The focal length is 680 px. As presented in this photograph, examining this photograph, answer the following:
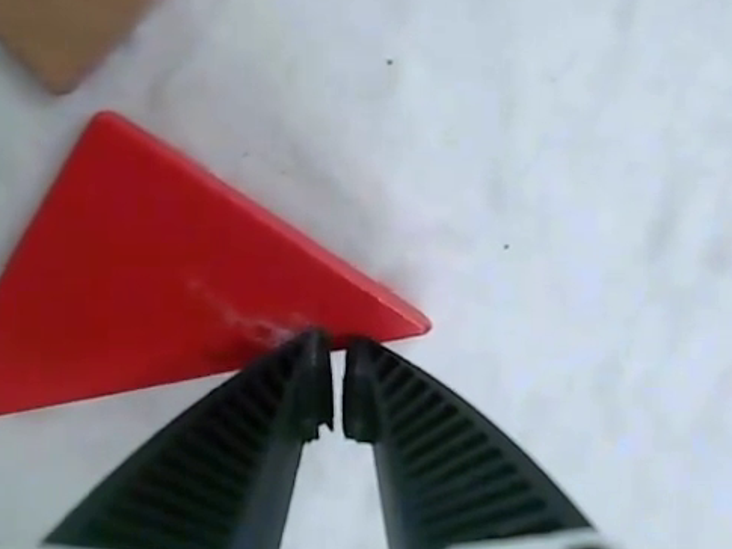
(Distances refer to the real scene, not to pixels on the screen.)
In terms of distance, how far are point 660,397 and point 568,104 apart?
0.06 metres

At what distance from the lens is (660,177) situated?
135 mm

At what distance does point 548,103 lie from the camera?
130 millimetres

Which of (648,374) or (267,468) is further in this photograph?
(648,374)

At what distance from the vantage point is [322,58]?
12.5 centimetres

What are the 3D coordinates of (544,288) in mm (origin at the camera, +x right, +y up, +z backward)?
(36, -3, -138)

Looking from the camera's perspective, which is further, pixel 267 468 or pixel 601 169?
pixel 601 169

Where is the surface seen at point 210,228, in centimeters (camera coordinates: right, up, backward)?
(-2.9, 0.9, -12.8)

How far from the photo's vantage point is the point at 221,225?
0.421 feet

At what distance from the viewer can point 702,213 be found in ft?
0.45

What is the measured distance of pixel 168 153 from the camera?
4.92 inches

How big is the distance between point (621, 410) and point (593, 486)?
0.059 ft

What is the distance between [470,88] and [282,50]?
0.116 feet

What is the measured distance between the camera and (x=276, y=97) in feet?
0.41

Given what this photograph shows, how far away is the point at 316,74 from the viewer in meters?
0.12

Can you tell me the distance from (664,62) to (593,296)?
0.152ft

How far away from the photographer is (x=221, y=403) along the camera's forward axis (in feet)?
0.36

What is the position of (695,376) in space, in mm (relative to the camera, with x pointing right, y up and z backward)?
(68, -21, -146)

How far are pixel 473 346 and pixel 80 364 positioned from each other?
0.08 m

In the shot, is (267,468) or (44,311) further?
(44,311)

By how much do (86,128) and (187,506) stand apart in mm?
71
